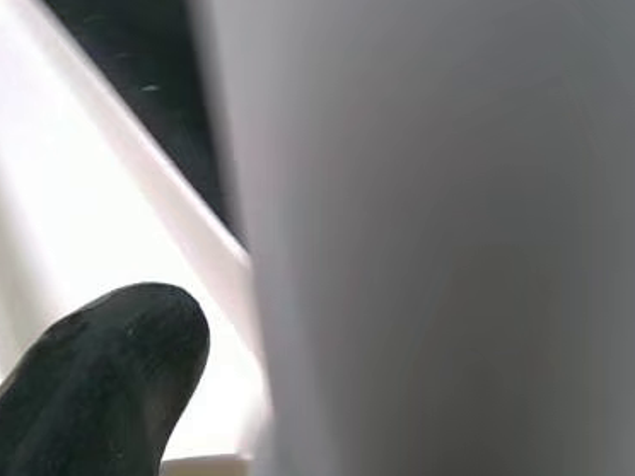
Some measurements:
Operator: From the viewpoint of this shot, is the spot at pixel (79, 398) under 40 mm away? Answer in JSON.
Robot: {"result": false}
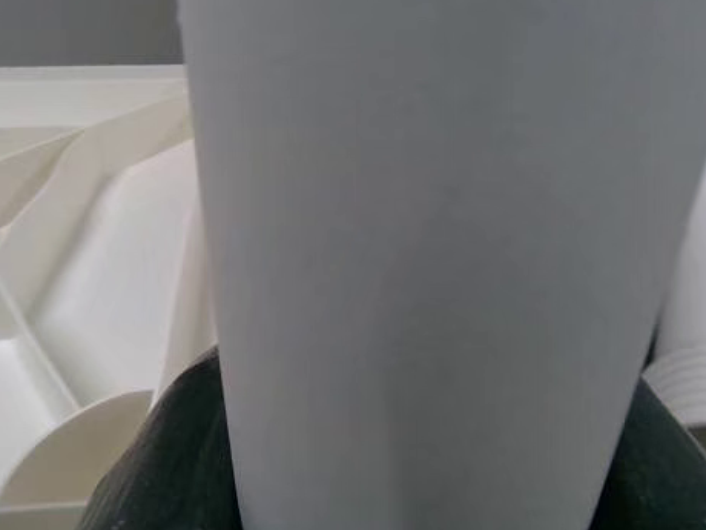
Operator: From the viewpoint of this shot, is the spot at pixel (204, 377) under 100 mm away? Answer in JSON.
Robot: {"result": true}
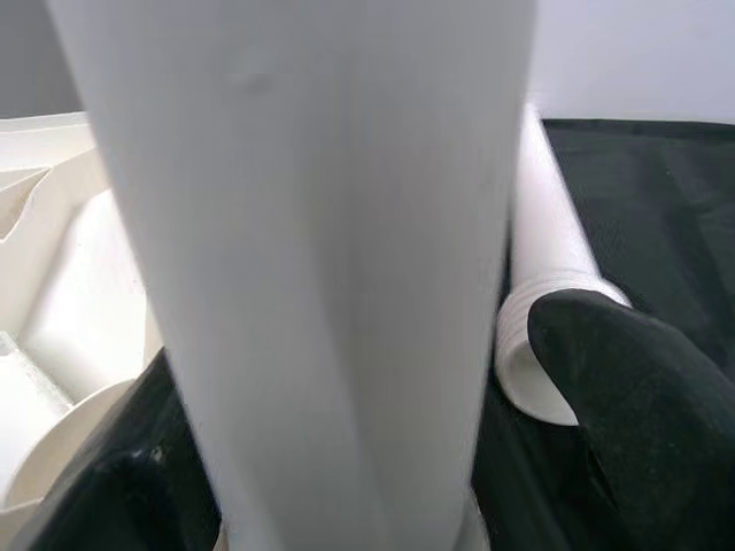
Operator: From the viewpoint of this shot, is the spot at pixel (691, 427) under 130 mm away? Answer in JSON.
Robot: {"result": true}
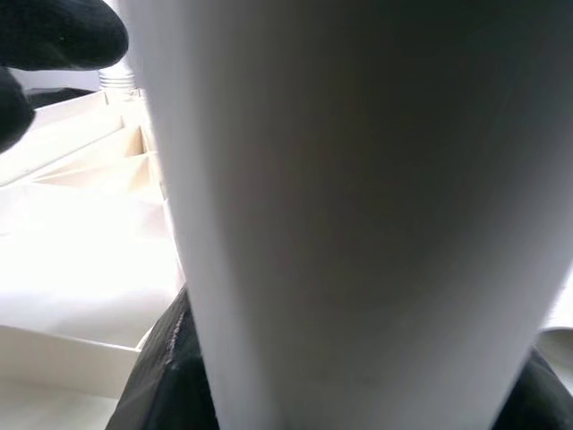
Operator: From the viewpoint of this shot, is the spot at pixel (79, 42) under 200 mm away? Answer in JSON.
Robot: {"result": true}
